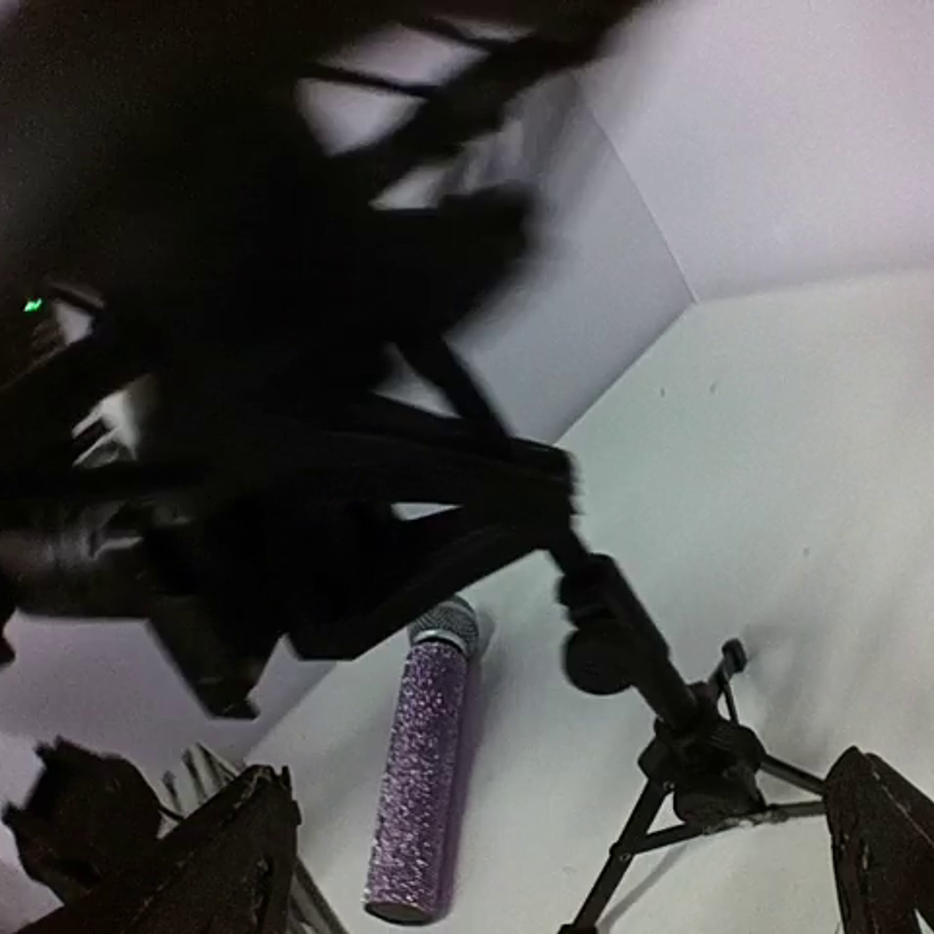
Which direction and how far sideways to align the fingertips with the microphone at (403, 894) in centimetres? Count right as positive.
-7.7
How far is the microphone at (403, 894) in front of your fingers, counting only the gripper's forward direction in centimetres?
9.6
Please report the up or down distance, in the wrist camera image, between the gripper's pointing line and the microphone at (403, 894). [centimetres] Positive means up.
-22.3
